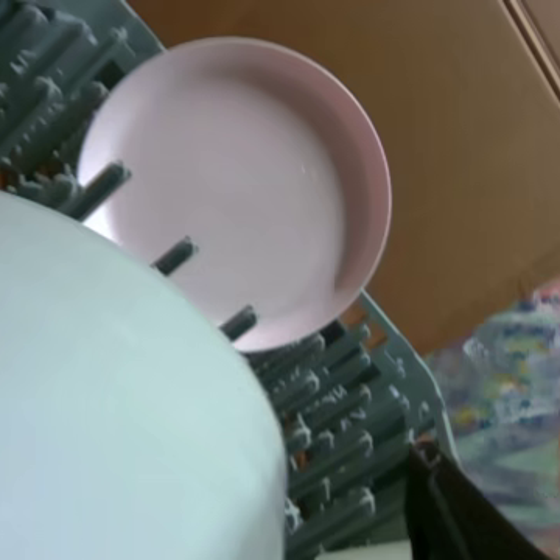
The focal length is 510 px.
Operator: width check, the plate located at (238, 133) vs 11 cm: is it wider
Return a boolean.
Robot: true
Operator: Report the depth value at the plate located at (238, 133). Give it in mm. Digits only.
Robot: 292
